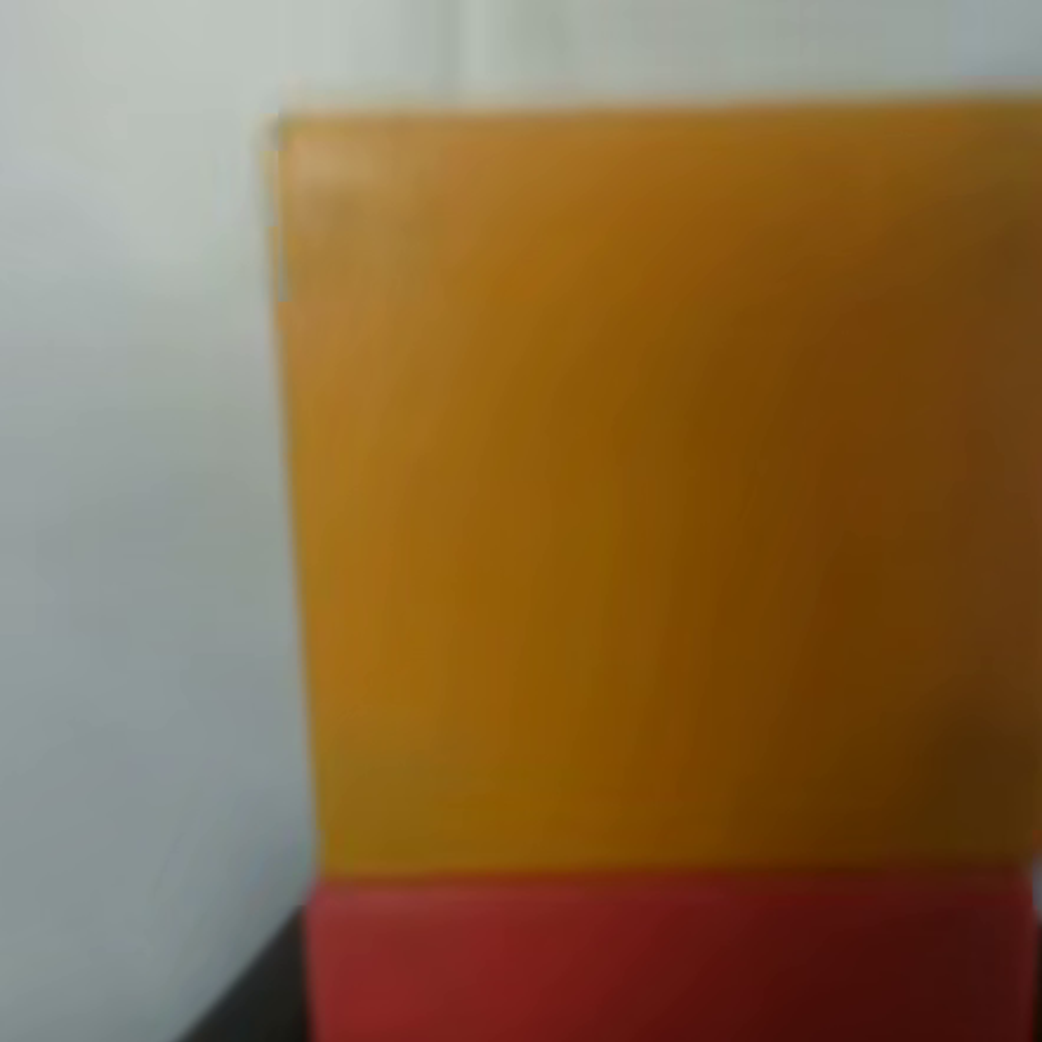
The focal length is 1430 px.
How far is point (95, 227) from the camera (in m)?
0.11
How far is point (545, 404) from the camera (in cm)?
8.6
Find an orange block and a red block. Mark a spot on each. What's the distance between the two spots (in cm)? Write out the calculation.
Orange block: at (684, 472), depth ~ 8.8 cm
Red block: at (675, 988), depth ~ 9.3 cm
Offset across the image ~ 3.3 cm
Depth offset = 9.3 - 8.8 = 0.5 cm
Distance = sqrt(offset across the image**2 + depth offset**2) = sqrt(3.3**2 + 0.5**2) = 3.3 cm
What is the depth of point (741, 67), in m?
0.11
